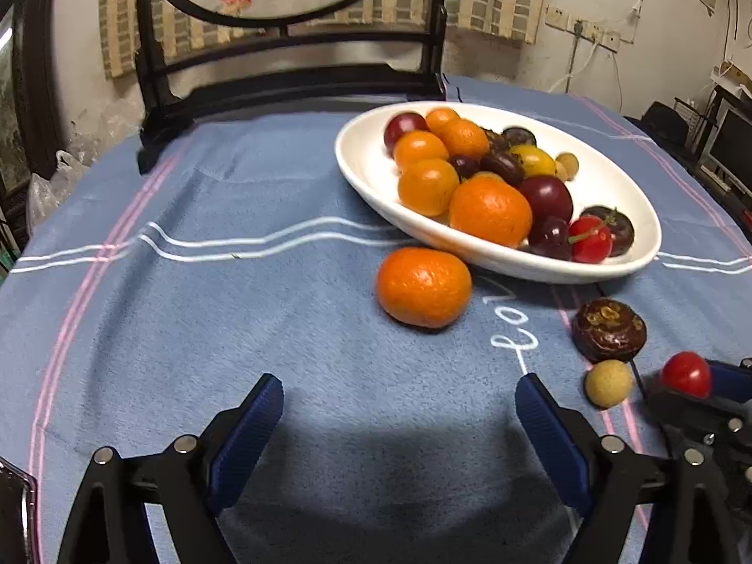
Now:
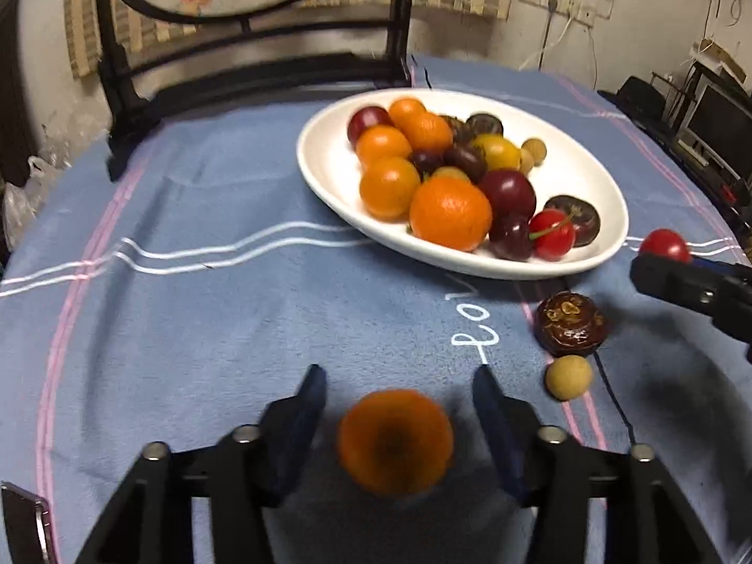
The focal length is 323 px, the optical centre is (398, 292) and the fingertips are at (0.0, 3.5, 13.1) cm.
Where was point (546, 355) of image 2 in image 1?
[584, 361]
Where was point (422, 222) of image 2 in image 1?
[463, 218]
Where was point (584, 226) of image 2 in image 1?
[619, 235]
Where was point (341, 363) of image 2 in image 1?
[373, 359]
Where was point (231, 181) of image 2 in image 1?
[264, 178]
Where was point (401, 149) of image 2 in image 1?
[439, 153]
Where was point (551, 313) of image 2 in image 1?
[590, 317]
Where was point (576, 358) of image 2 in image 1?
[617, 363]
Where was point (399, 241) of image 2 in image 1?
[440, 235]
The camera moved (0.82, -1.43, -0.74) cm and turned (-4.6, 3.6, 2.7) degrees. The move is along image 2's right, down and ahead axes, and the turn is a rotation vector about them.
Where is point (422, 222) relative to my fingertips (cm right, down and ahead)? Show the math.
Same point in image 1: (463, 218)
Lens distortion: small
Corrected for the turn = (463, 218) rotated by (4.6, -3.6, -2.7) degrees = (439, 188)
Disparity in y = 188 − 222 = -34 px
Pixels from centre = 188 − 292 = -104 px
Depth = (focal length × move down − pixels from centre × move ahead) / disparity = (323 × (-1.43) − (-104) × (-0.74)) / (-34) = (-461.89 − 76.96) / (-34) = -538.85 / (-34) = 15.8 cm
Right of the camera = (x − centre x) × depth / focal length = (422 − 398) × 15.8 / 323 = 1.2 cm
Down from the camera = (y − centre y) × depth / focal length = (222 − 292) × 15.8 / 323 = -3.4 cm
Offset = (right, down, depth) − fingertips = (1.2, -3.4, 15.8) − (0.0, 3.5, 13.1) = (1.2, -6.9, 2.7) cm
If I closed now, would that point be between the fingertips? no
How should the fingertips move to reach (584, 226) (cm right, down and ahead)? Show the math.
Same point in image 1: (619, 235)
Lens distortion: too large to triangulate
Estimated depth ≈ 18.4 cm
Right of the camera ≈ 12.2 cm
Down from the camera ≈ -4.3 cm
Offset = (right, down, depth) − fingertips = (12.2, -4.3, 18.4) − (0.0, 3.5, 13.1) = (12.2, -7.8, 5.3) cm
If I closed now, would that point be between the fingertips? no
